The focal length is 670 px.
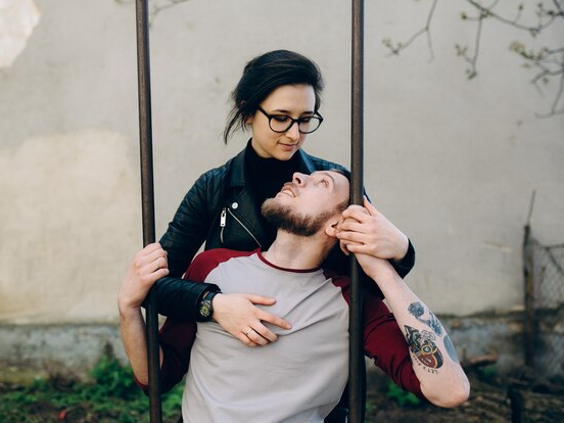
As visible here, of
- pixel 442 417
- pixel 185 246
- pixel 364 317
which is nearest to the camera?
pixel 364 317

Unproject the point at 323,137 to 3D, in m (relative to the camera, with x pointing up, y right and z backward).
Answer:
(0.48, 0.27, -4.36)

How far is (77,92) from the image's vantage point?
14.2ft

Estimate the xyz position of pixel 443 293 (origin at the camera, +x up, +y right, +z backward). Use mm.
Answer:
(-554, 1090, -4503)

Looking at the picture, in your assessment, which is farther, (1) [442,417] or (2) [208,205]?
(1) [442,417]

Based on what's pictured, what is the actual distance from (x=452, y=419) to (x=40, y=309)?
2747 mm

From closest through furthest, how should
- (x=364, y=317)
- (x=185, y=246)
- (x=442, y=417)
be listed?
(x=364, y=317) → (x=185, y=246) → (x=442, y=417)

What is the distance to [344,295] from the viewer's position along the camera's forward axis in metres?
2.00

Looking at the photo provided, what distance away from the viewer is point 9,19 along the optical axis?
4313 mm

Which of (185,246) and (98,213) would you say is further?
(98,213)

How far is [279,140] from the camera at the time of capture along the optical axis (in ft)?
7.68

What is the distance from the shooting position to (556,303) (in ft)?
15.0

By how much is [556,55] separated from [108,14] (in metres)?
2.95

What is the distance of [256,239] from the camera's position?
7.86 ft

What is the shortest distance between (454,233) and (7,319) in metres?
3.03

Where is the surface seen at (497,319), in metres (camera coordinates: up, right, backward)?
(-0.73, 1.46, -4.56)

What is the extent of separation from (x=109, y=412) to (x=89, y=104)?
1.96 meters

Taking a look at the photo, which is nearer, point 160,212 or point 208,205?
point 208,205

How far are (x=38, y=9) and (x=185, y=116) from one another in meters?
1.18

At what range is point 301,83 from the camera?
2326 mm

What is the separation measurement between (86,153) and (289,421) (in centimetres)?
294

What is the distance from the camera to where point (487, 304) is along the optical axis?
14.9 feet

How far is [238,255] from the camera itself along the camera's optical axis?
2.14m
